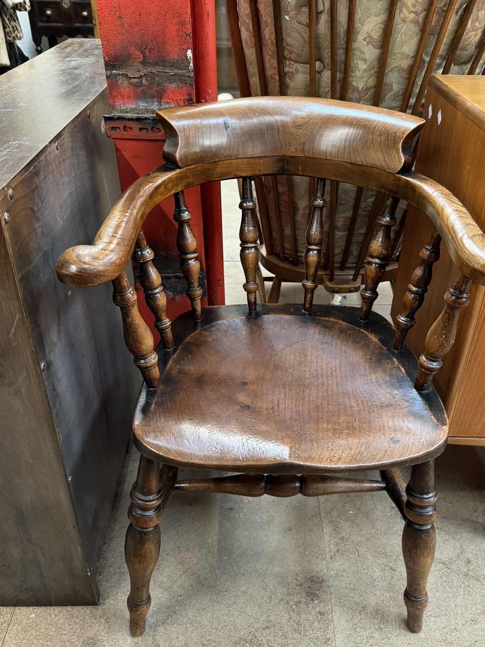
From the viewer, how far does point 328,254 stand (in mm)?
1777

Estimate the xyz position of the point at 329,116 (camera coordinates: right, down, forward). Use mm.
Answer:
(160, -380, 1083)

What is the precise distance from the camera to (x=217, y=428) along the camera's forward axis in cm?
90

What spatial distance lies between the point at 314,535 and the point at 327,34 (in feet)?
3.81

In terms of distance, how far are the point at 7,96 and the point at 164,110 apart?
40 centimetres

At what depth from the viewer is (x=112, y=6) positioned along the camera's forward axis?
1.09 metres

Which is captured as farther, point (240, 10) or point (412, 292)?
point (240, 10)

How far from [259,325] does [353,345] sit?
0.64 ft

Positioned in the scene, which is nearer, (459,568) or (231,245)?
(459,568)

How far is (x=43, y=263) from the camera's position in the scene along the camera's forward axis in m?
0.93

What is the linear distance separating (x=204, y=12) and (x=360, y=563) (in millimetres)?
1194

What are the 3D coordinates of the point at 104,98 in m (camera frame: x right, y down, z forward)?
(-0.31, -0.50, 1.33)

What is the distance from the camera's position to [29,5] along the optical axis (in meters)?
4.28

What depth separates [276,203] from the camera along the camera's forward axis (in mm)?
1723

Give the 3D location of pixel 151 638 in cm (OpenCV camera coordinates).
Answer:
(-18, 61, 111)

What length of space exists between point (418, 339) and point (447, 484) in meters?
0.39

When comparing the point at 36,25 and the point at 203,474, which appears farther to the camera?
the point at 36,25

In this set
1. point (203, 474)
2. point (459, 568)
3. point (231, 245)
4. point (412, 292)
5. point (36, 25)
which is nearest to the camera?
point (412, 292)

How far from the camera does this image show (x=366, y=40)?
1.36 m

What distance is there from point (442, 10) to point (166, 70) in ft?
2.15

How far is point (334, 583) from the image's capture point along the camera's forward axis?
1.21m

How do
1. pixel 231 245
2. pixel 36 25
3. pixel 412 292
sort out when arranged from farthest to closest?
pixel 36 25, pixel 231 245, pixel 412 292

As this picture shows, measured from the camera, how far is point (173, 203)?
1.29 m
